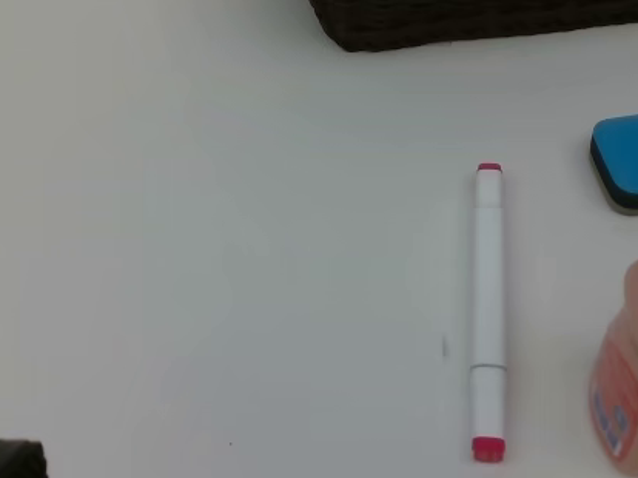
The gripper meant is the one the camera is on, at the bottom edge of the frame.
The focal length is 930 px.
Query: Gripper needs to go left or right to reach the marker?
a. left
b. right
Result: b. right
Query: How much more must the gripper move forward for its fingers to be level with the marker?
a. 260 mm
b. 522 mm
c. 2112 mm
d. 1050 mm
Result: a. 260 mm
